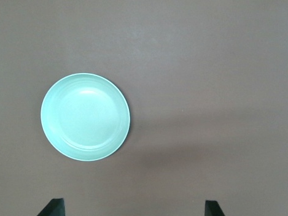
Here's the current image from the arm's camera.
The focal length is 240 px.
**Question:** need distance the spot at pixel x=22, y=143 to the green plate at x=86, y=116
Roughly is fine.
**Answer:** About 174 mm apart.

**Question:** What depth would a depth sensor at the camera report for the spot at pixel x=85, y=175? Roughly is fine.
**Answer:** Roughly 574 mm from the viewpoint.

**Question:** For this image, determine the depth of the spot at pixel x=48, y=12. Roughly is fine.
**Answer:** Estimated at 531 mm.

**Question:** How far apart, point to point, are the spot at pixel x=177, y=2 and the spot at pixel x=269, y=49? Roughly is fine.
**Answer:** The distance is about 226 mm.

